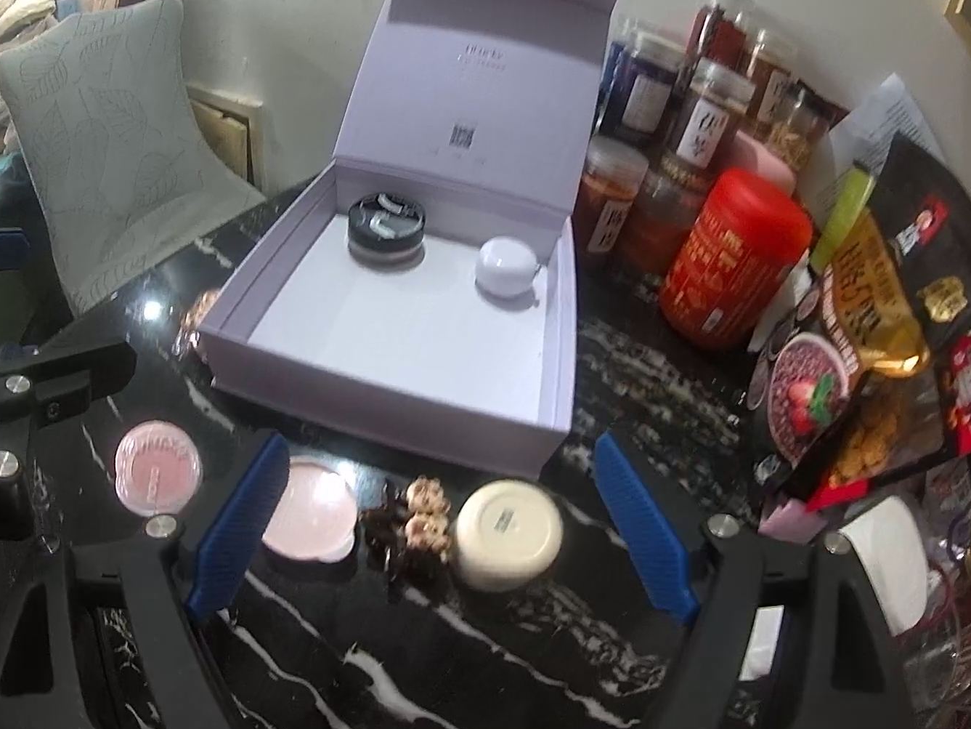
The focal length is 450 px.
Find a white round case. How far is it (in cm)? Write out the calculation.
Pixel: (506, 265)
Endpoints: (497, 299), (515, 239)
Span in pixels = √((515 - 497)² + (299 - 239)²) = 63 px
Actual span ≈ 5.3 cm
Depth = focal length · actual span / span in pixels = 450 · 5.3 / 63 = 37.9 cm
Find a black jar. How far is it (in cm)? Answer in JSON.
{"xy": [385, 227], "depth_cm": 36.1}
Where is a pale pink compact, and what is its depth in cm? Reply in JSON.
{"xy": [309, 508], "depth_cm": 21.1}
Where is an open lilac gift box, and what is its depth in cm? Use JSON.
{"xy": [385, 438], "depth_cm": 26.2}
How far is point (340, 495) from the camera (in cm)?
21.9
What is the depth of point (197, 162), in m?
0.822
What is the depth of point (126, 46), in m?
0.606
